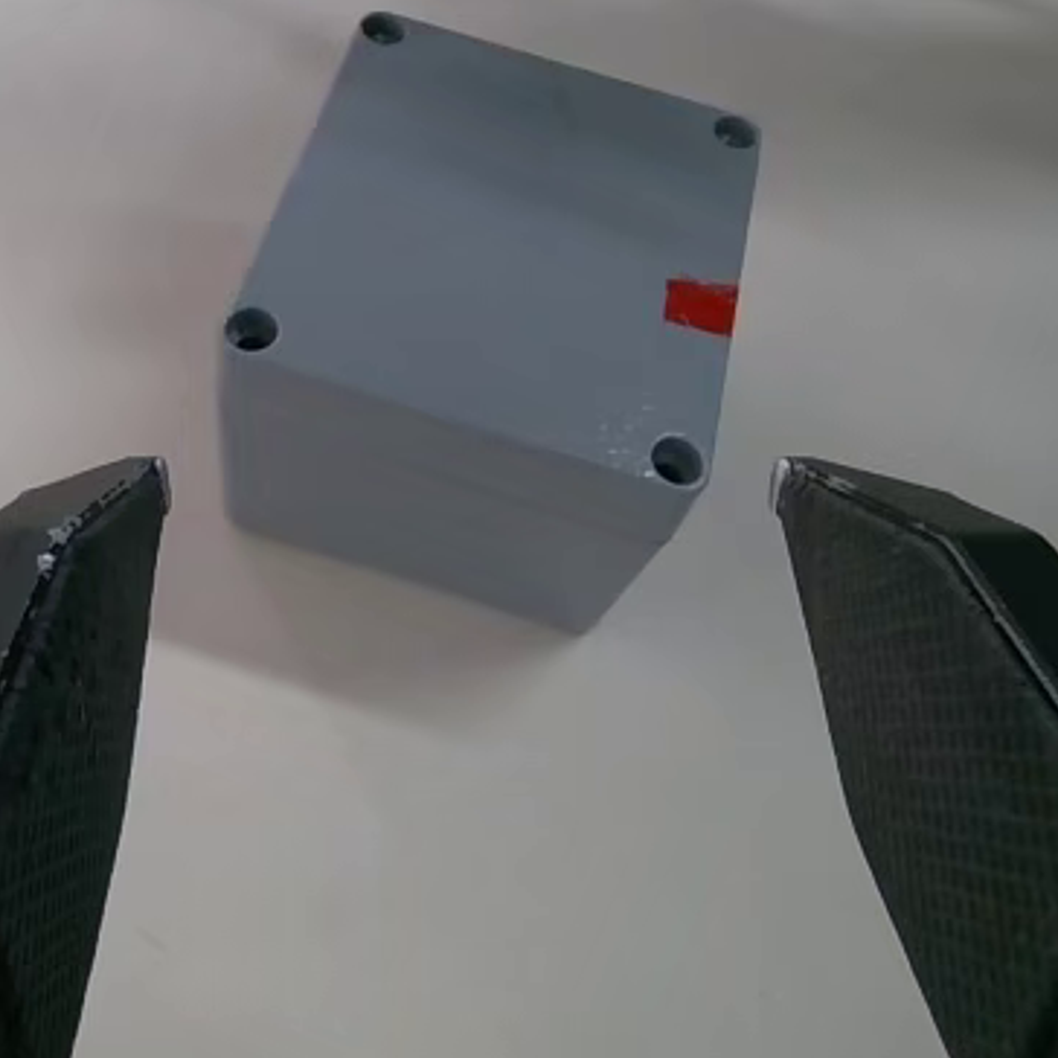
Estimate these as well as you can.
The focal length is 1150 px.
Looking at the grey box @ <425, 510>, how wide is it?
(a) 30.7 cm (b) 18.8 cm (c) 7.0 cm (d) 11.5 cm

c

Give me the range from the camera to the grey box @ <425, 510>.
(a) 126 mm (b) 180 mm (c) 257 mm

b

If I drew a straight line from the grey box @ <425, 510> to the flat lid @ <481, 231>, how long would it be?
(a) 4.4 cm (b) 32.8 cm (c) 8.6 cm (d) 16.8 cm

a

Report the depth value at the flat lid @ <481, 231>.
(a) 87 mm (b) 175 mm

b

